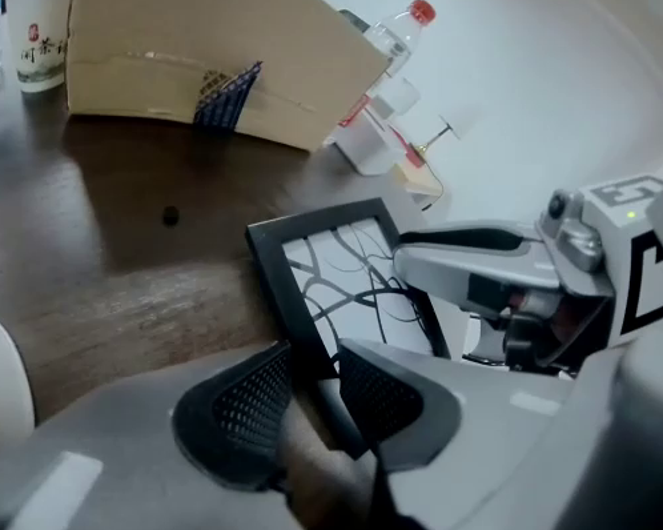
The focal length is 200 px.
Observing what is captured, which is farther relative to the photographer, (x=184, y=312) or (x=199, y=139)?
(x=199, y=139)

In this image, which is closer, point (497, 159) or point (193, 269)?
point (193, 269)

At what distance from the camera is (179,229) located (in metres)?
0.097

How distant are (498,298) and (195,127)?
24.6 centimetres

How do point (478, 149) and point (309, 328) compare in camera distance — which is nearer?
point (309, 328)

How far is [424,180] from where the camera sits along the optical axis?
66.6 centimetres

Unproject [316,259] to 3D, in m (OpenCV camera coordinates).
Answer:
(-0.009, -0.004, 0.119)

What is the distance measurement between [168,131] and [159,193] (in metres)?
0.066

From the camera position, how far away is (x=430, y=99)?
1034 mm

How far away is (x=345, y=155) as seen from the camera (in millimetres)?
285

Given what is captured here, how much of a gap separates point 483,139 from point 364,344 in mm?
1488

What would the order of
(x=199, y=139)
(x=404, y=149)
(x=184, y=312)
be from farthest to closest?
(x=404, y=149) > (x=199, y=139) > (x=184, y=312)

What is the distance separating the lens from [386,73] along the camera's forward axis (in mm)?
172

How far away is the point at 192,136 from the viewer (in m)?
0.121

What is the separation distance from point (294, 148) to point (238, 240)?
0.147 m

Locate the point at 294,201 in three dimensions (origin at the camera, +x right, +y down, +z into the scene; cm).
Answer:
(-3.2, -5.6, 17.0)

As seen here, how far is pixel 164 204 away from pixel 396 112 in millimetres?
1150

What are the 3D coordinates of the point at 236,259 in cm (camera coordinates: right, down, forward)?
(-5.9, -0.3, 11.6)

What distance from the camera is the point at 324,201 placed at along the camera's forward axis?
19.9 centimetres

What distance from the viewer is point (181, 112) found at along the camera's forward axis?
0.349 ft

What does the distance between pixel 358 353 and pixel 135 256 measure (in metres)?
0.125

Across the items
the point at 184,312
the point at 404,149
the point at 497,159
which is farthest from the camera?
the point at 497,159

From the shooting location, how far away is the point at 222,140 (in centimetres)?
14.1
